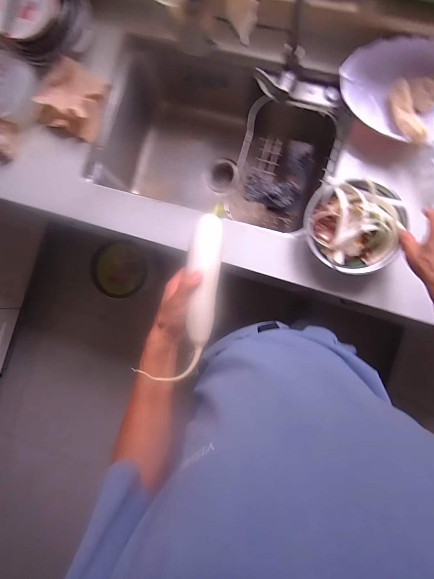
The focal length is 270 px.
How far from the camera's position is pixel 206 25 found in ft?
1.419

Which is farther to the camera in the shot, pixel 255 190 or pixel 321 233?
pixel 255 190

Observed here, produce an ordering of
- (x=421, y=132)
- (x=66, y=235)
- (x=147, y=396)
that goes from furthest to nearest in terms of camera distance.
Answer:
(x=66, y=235), (x=421, y=132), (x=147, y=396)

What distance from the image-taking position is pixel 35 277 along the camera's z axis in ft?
4.944

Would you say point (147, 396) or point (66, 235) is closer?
point (147, 396)

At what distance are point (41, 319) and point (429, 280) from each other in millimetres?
1753

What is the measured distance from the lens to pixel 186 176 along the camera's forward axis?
3.121 feet

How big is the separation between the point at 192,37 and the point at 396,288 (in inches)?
24.90

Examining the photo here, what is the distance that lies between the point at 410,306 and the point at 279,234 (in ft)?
1.073

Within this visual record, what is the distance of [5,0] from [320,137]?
0.833 meters

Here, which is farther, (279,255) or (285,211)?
(285,211)

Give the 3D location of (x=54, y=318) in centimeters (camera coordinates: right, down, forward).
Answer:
(-93.9, 16.8, 158.2)

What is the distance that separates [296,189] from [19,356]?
1712 mm

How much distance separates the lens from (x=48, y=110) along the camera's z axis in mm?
697

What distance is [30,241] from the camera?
145.2 centimetres

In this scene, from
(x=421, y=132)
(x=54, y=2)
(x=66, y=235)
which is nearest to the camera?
(x=421, y=132)

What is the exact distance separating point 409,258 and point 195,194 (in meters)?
0.697

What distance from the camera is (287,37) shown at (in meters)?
0.588

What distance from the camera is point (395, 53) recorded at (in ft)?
1.936

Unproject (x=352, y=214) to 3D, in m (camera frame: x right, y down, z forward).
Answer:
(0.286, -0.159, 0.578)

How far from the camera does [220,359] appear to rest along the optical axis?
461 millimetres

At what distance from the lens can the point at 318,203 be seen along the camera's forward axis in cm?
59.6

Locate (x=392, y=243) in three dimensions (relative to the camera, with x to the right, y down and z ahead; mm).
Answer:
(362, -96, 565)
